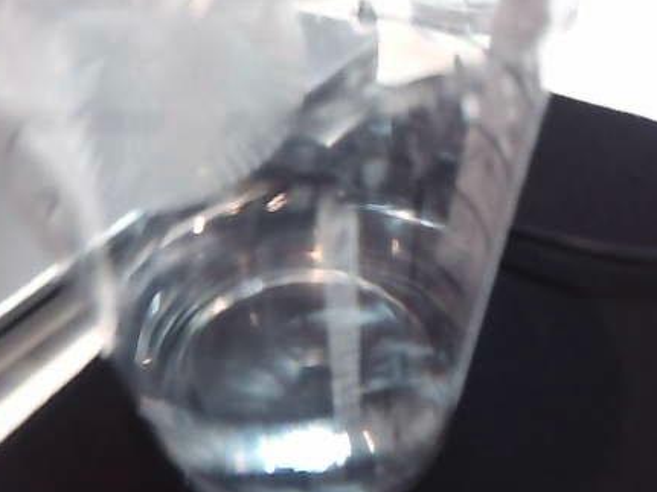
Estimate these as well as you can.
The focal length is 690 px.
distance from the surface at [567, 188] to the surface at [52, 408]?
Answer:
About 0.137 m, straight-line.
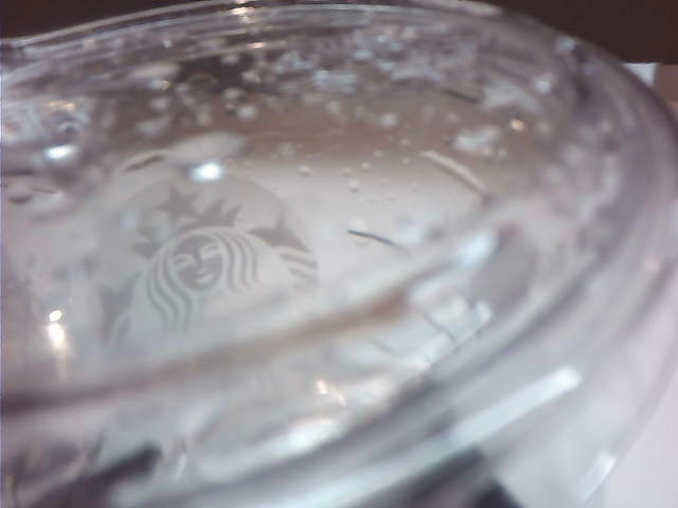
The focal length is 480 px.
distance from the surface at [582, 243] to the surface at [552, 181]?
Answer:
About 0.046 m, straight-line.
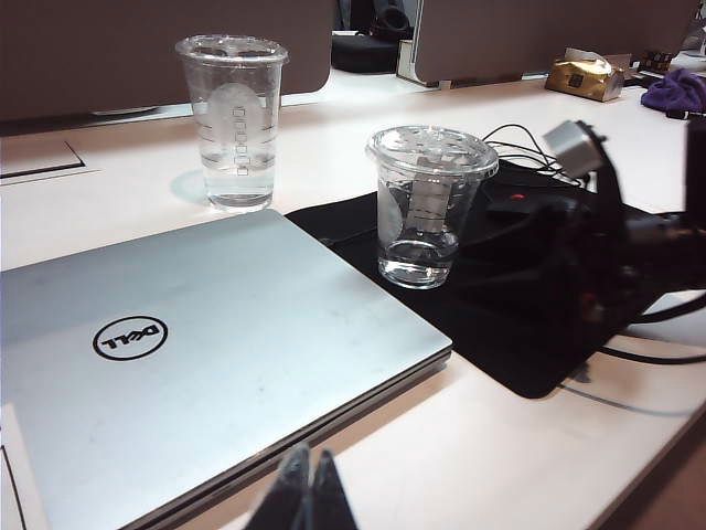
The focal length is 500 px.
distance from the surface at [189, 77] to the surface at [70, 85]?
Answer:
About 0.294 m, straight-line.
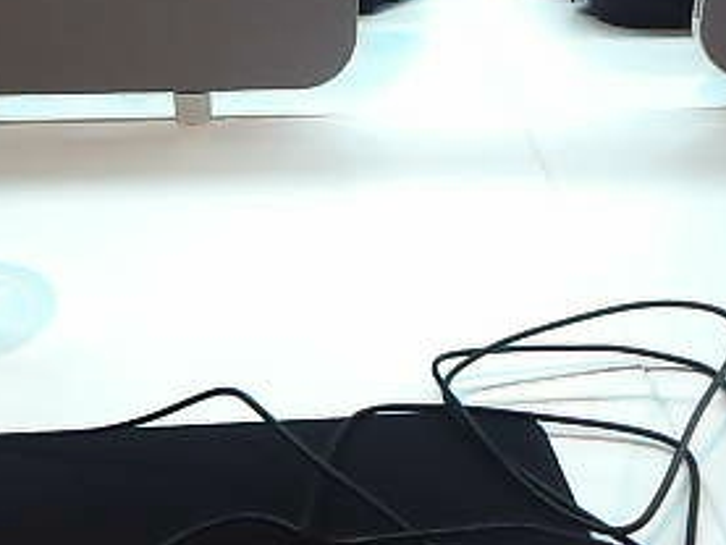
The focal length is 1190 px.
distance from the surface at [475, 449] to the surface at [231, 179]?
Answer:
About 0.273 m, straight-line.
